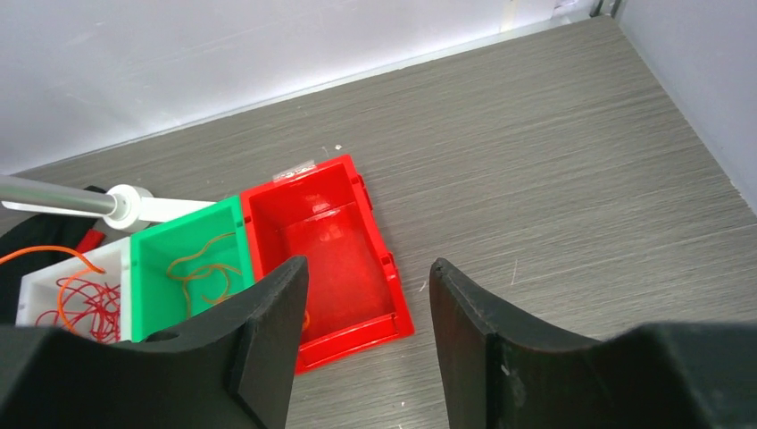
Question for the scene: gripper goes 6 cm ahead in its facing direction — is the white bin @ <109, 256> still beyond it?
A. Yes
B. No
Answer: A. Yes
In image terms, is the white bin @ <109, 256> left of the end effector?
A. Yes
B. No
Answer: A. Yes
